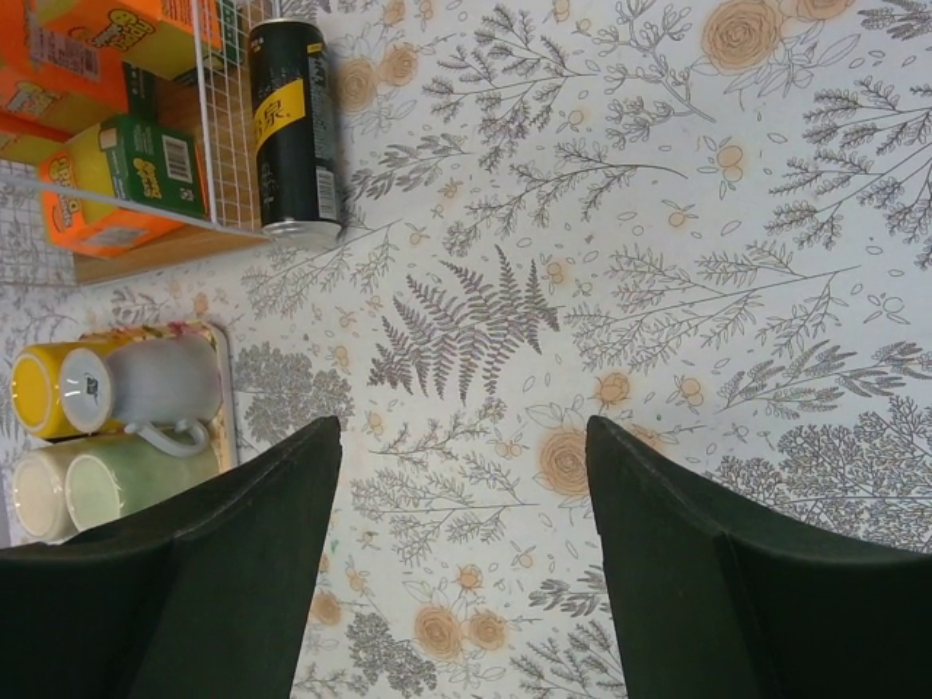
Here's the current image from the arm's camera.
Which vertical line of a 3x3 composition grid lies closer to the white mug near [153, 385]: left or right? left
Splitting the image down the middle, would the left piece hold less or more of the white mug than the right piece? more
